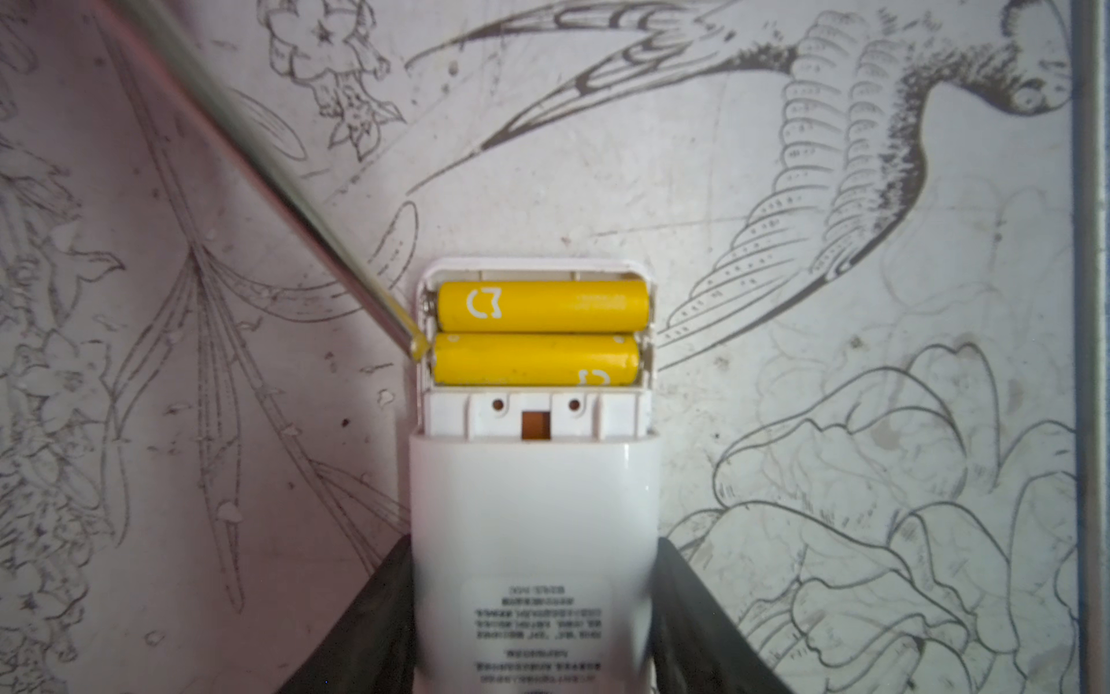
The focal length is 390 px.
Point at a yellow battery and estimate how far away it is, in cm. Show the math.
Pixel: (476, 357)
Opposite edges: (434, 359), (639, 360)
Size in pixels = √((639 − 434)² + (360 − 359)²) = 205 px
Actual size ≈ 4.2 cm
Depth = focal length × actual size ÷ size in pixels = 390 × 4.2 ÷ 205 = 8.0 cm
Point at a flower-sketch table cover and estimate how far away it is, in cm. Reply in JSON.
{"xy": [822, 155], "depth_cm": 9.3}
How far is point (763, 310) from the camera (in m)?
0.096
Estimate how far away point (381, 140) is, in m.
0.089
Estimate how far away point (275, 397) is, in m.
0.093
